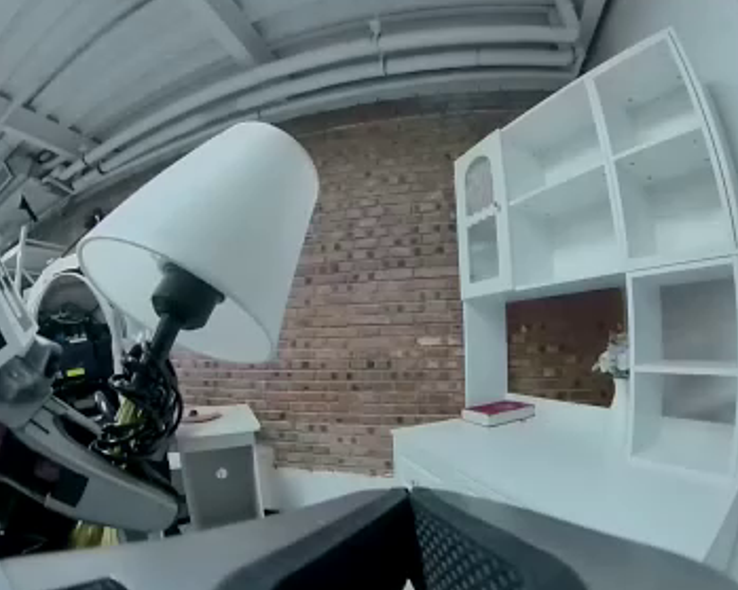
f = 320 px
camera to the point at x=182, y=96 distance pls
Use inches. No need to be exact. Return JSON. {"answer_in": 69}
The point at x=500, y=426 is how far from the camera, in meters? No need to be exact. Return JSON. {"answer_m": 1.04}
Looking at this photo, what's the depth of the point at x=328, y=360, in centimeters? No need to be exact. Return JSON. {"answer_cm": 166}
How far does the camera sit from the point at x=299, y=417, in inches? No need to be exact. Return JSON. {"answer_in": 65}
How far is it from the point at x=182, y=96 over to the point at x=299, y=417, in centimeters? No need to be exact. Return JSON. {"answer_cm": 206}
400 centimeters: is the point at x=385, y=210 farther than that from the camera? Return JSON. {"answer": false}
